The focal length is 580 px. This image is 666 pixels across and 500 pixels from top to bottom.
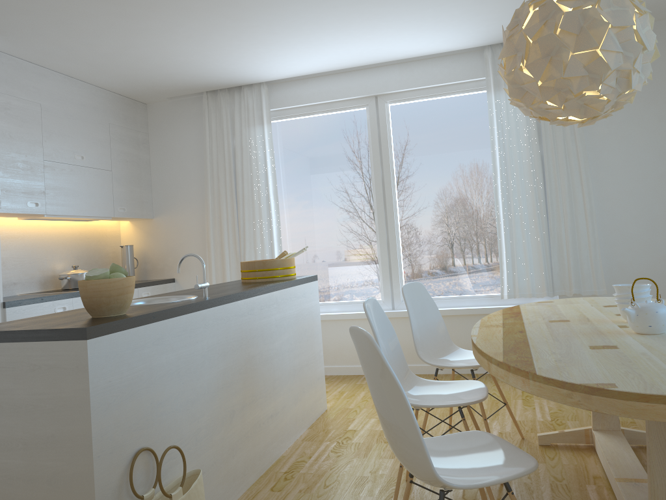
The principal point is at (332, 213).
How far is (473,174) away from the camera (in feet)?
16.2

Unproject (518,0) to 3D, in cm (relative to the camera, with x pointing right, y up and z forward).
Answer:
(125, 144, 389)

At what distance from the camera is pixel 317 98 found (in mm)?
5265

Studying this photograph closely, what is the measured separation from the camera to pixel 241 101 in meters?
5.41

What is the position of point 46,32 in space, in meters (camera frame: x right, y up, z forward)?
(-1.90, 1.20, 3.82)

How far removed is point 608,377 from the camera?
160 cm

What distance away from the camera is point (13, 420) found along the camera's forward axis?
6.25 ft

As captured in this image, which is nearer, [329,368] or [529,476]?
[529,476]

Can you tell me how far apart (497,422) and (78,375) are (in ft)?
8.50

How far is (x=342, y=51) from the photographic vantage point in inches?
183

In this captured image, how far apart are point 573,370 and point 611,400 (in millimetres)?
229

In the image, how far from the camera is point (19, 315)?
12.5 ft

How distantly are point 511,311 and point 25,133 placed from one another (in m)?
3.60

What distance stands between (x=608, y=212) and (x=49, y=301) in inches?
167

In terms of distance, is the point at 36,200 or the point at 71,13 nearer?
the point at 71,13

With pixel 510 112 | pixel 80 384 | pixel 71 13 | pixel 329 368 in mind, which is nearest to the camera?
pixel 80 384

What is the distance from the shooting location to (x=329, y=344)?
5162mm

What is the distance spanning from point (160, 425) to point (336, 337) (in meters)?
3.07

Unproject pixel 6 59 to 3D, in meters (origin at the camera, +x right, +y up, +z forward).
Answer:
(-2.34, 1.11, 4.14)

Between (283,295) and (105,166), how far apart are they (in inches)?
98.8

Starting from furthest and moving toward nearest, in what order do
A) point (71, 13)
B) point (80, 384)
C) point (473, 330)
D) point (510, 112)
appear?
1. point (510, 112)
2. point (71, 13)
3. point (473, 330)
4. point (80, 384)

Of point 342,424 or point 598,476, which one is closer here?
point 598,476

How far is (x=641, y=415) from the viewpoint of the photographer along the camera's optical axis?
56.6 inches
